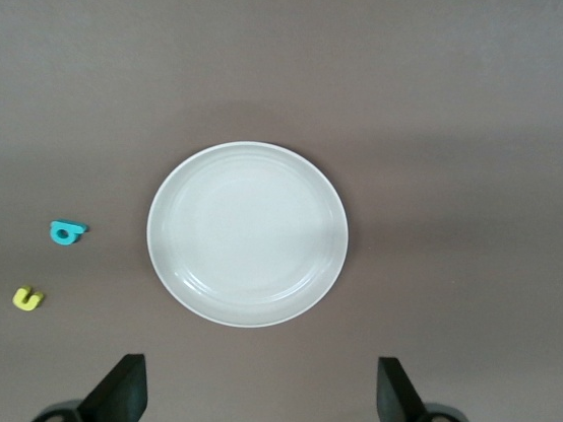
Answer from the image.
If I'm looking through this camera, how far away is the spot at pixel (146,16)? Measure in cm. 35.4
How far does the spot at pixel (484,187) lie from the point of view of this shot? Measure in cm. 40.5
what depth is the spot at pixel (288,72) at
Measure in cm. 37.0
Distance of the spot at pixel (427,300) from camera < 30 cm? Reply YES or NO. NO
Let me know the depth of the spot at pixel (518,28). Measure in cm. 36.1
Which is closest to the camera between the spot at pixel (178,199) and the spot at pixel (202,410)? spot at pixel (178,199)
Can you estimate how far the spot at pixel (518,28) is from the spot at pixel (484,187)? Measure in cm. 15.1
